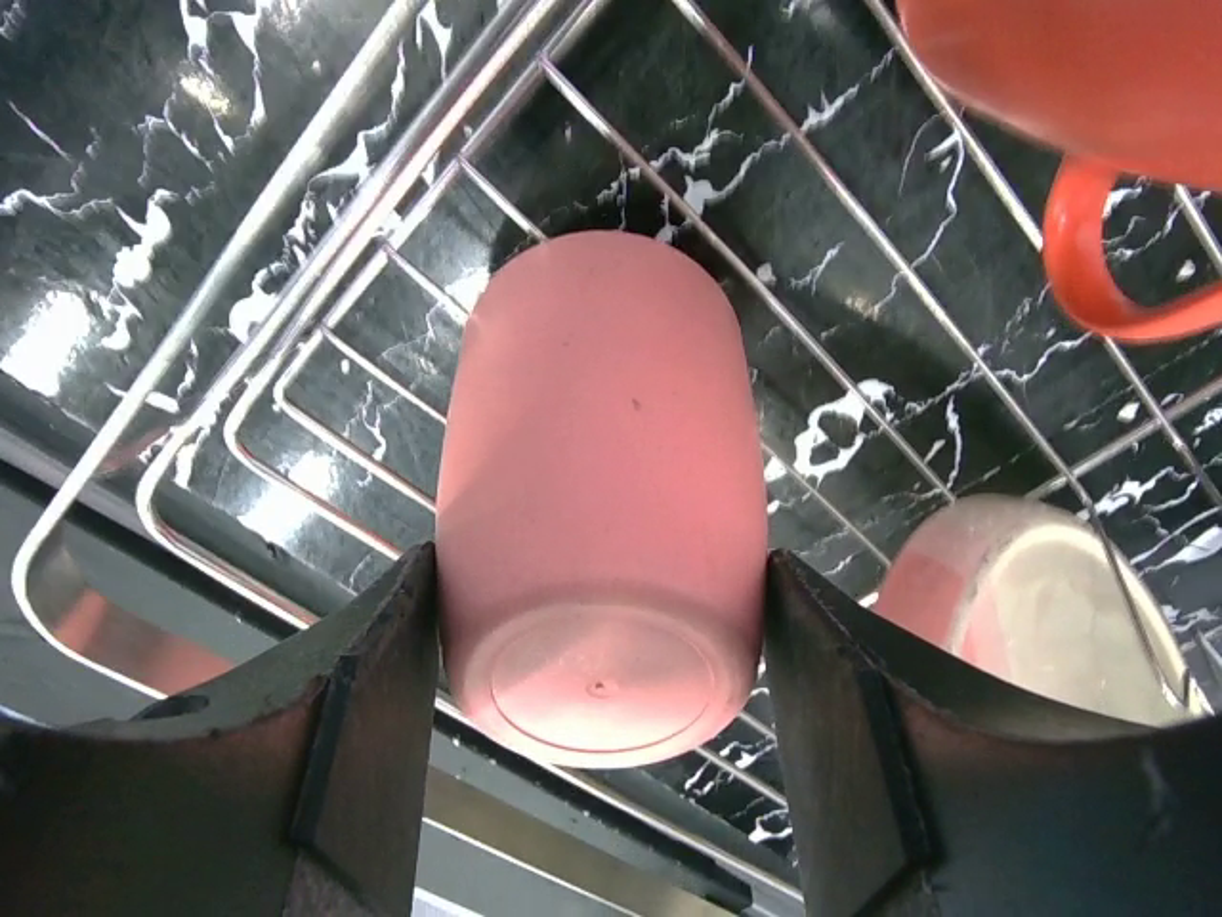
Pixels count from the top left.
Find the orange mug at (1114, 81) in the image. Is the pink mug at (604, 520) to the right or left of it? left
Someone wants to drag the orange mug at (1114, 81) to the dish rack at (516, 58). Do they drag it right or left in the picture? left
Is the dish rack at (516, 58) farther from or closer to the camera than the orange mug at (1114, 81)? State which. farther
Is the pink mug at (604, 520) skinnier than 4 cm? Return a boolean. False
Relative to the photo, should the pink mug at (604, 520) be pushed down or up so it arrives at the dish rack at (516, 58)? up
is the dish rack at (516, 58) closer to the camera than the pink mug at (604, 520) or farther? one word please farther
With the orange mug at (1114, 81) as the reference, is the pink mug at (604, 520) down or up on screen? down
